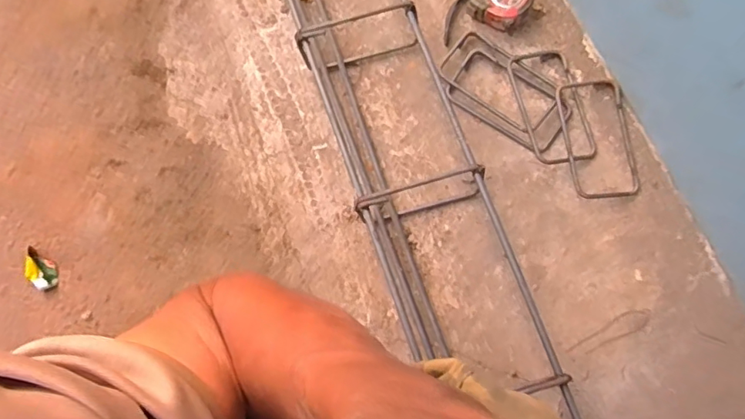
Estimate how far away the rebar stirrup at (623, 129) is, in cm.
63.5
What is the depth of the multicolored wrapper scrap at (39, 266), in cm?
62.0
